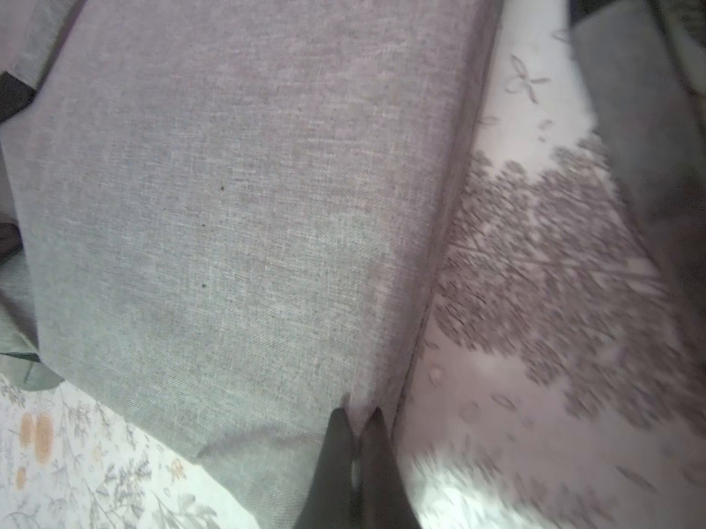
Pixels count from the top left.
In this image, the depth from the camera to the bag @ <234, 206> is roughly 11.2 cm.
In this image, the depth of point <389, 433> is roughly 10.8 cm.
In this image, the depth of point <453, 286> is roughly 11.4 cm.
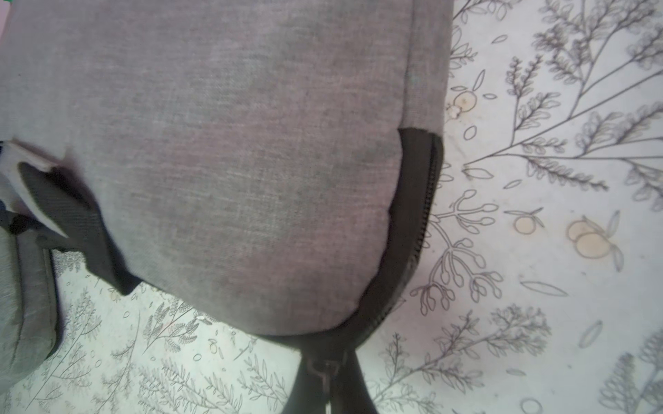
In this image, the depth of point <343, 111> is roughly 8.4 cm.
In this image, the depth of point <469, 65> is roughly 10.9 cm.
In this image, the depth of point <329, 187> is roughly 8.2 cm.
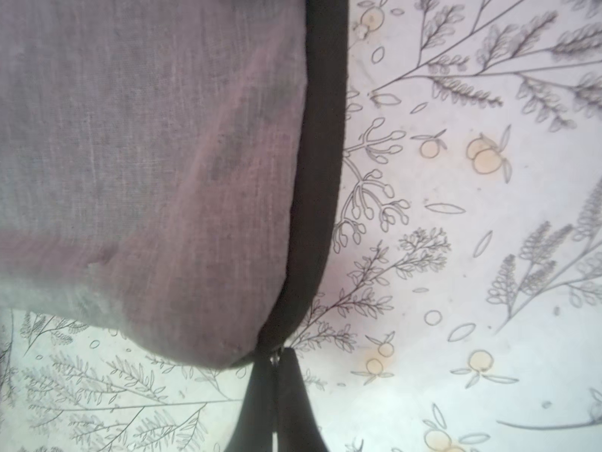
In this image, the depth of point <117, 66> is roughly 10.3 cm.
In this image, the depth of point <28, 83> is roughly 10.9 cm.
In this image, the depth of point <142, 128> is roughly 10.5 cm.
